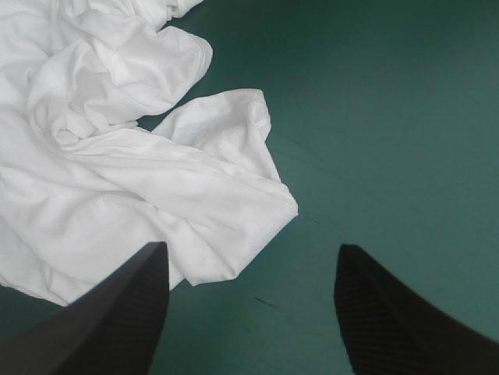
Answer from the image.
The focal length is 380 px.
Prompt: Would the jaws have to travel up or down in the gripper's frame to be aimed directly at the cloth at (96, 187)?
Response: It's down in the gripper's frame.

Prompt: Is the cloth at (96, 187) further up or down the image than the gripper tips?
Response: In the image, the cloth at (96, 187) appears further up.

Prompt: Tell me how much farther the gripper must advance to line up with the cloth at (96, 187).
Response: Still 17.4 cm.

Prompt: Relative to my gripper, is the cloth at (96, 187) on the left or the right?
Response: left

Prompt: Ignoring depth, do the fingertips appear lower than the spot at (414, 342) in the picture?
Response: No.

